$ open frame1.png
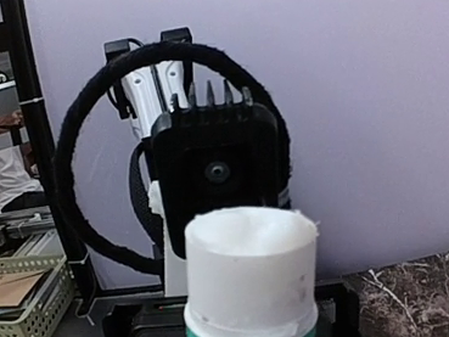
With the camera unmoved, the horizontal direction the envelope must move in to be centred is right.
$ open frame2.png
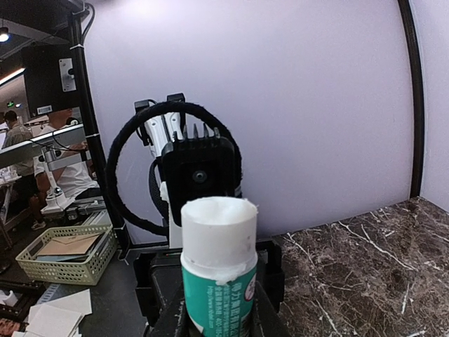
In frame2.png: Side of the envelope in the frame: left.
